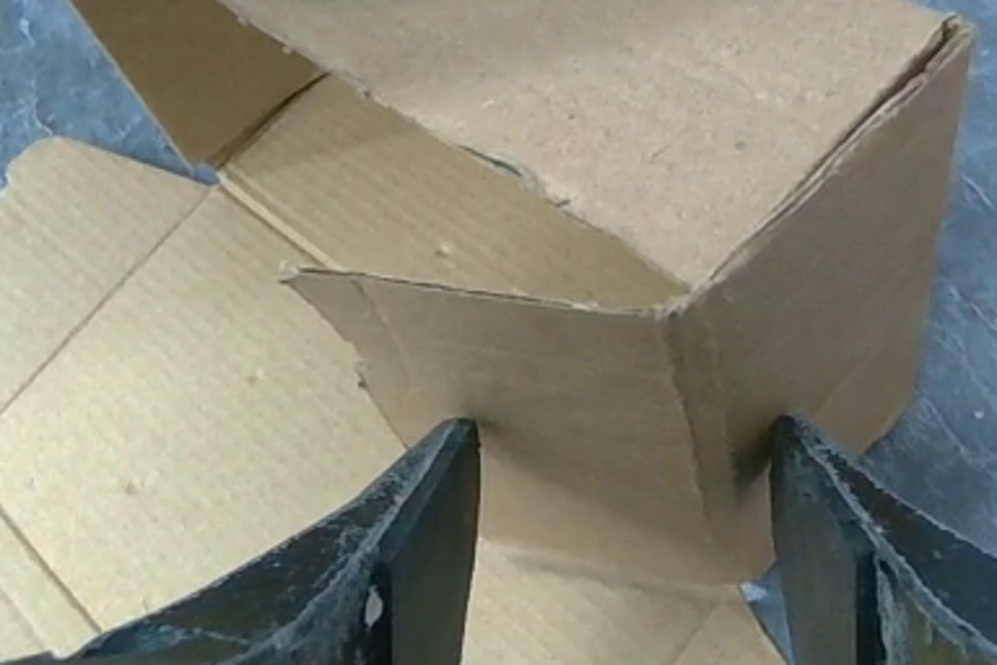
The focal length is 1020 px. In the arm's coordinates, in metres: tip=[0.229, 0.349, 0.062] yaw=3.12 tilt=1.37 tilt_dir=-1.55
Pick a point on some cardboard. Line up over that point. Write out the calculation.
Cardboard: at (598, 172)
Where the gripper would land: (621, 448)
Gap right in the image ~ 0.007 m, ignoring height (the point only appears left of the landing spot because of the viewpoint)
Gap up in the image ~ 0.018 m
Image right, in the arm's axes = (cos(yaw), sin(yaw)) = (cos(3.12), sin(3.12)) = (-1.000, 0.022)
Image up, in the arm's axes = (-sin(yaw), cos(yaw)) = (-0.022, -1.000)
Move = gap right * image right + gap up * image up = 0.007 * (-1.000, 0.022) + 0.018 * (-0.022, -1.000) = (-0.007, -0.018) m
Target = tip + move = (0.229, 0.349) + (-0.007, -0.018) = (0.222, 0.331) m
Length of the move = sqrt((-0.007)**2 + (-0.018)**2) = 0.019 m
Lined up before the move (within 0.02 m)? 0.019 < 0.02, so yes
